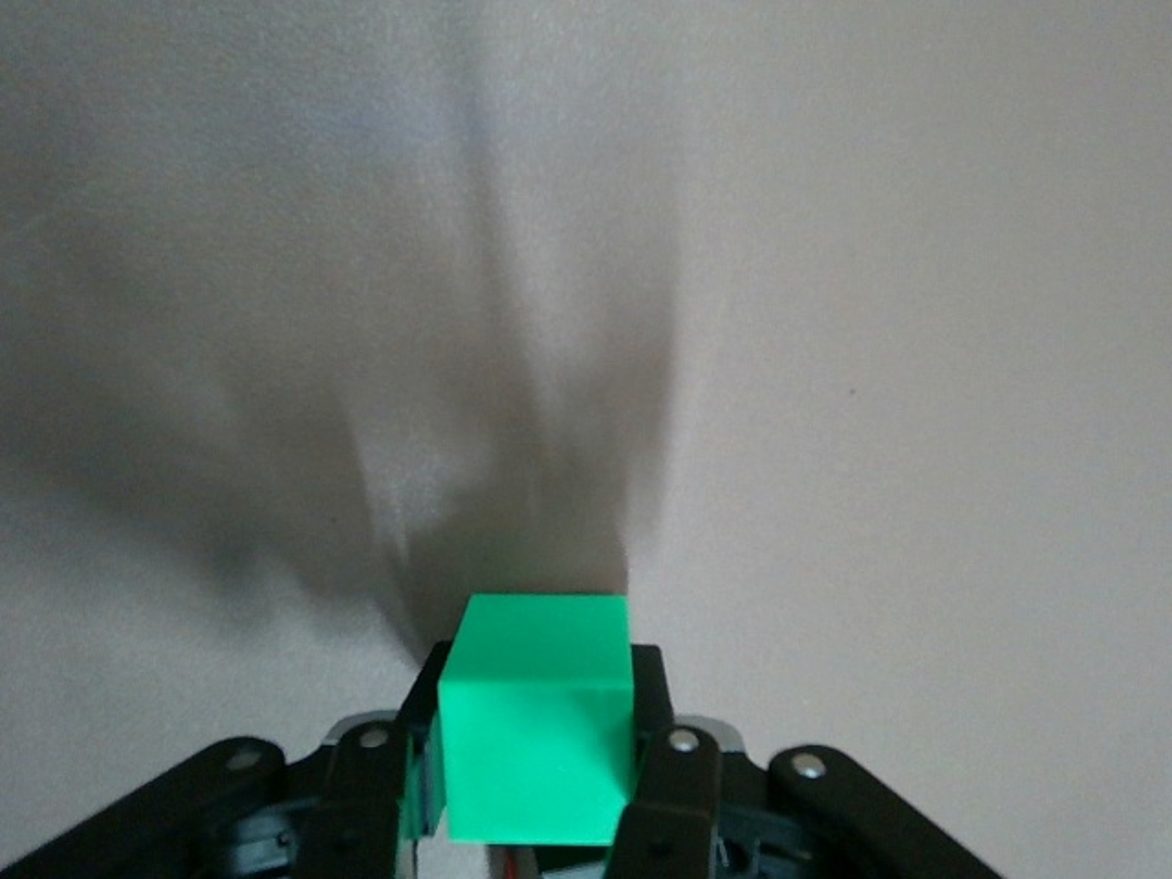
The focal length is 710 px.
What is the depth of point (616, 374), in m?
0.150
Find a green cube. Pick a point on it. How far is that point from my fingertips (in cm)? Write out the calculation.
Where the fingertips would meet: at (547, 715), depth: about 16.4 cm
Green cube: at (539, 715), depth: about 12.2 cm
Ahead = object depth - fingertip depth = 12.2 - 16.4 = -4.2 cm
Right of the fingertips: about 0.1 cm
Down from the fingertips: about -1.6 cm
Straight-line distance = sqrt(ahead^2 + right^2 + down^2) = sqrt((-4.2)^2 + 0.1^2 + (-1.6)^2) = 4.5 cm
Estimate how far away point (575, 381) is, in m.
0.148
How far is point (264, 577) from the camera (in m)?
0.148
